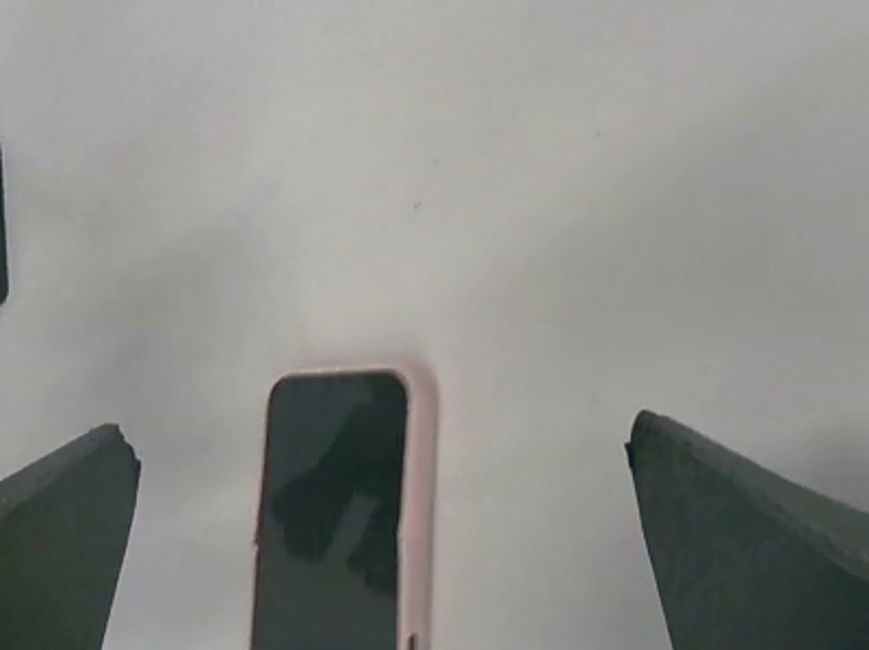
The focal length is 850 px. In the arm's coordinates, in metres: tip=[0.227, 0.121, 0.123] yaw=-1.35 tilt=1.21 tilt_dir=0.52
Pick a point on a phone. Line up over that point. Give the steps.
Phone: at (341, 544)
Spot straight below the gripper: (637, 476)
Offset right in the image: about -0.106 m
Offset up in the image: about -0.019 m
Image right, in the arm's axes = (cos(yaw), sin(yaw)) = (cos(-1.35), sin(-1.35)) = (0.219, -0.976)
Image up, in the arm's axes = (-sin(yaw), cos(yaw)) = (0.976, 0.219)
Move = offset right * image right + offset up * image up = -0.106 * (0.219, -0.976) + (-0.019) * (0.976, 0.219) = (-0.042, 0.099) m
Target = tip + move = (0.227, 0.121) + (-0.042, 0.099) = (0.185, 0.220) m
Length of the move = sqrt((-0.042)^2 + 0.099^2) = 0.108 m
Lined up before the move (within 0.02 m)? 0.108 >= 0.02, so no
